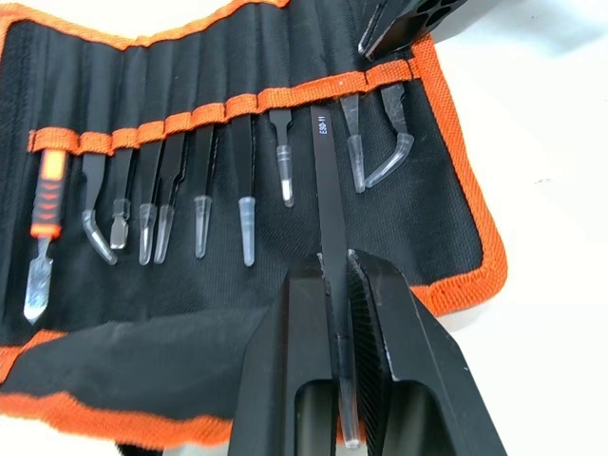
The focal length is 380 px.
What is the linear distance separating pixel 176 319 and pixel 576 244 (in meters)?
0.14

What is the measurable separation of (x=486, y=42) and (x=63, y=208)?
0.642ft

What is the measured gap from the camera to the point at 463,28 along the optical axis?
0.16 metres

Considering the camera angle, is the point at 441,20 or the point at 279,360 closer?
the point at 279,360

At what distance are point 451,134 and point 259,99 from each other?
82mm

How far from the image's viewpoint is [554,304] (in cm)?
11.1

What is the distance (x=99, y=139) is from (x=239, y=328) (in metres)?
0.12

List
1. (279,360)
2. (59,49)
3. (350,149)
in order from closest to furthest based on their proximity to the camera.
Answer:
(279,360), (350,149), (59,49)

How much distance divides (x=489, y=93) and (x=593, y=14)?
53mm

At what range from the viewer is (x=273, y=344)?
0.07 m

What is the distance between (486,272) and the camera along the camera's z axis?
0.381 feet

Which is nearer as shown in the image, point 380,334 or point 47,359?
point 380,334

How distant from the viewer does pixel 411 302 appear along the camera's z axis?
0.07m

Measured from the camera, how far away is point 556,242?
11.7 centimetres

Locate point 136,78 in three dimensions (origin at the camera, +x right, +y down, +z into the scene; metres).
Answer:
(-0.088, -0.078, 0.195)

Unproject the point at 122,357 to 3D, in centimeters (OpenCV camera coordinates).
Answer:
(-6.3, 4.5, 12.9)

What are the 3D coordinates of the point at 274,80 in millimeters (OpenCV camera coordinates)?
(-13, -66, 168)

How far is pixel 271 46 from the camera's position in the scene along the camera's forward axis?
0.577 ft

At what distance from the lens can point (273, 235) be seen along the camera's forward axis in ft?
0.46

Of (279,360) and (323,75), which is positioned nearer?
(279,360)

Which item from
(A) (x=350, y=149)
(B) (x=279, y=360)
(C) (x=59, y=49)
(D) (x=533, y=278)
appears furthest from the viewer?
(C) (x=59, y=49)

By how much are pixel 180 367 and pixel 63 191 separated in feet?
0.34

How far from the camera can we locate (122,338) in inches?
5.29
